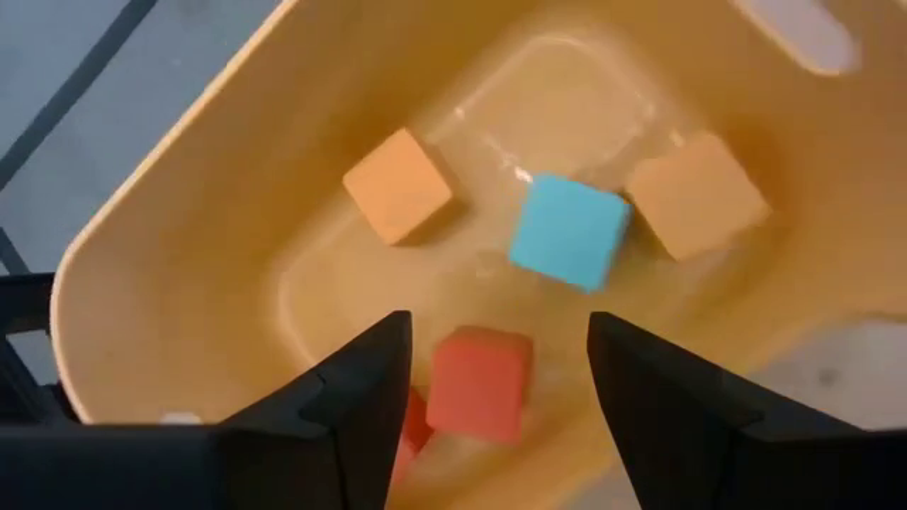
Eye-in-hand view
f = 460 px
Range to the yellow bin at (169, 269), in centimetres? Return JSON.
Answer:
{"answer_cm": 15.3}
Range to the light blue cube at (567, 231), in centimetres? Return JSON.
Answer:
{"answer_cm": 14.0}
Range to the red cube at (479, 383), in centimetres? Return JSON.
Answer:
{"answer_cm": 14.7}
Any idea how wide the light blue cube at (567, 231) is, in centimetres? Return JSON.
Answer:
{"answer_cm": 3.1}
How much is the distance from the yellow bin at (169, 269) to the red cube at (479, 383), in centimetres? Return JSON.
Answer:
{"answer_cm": 11.0}
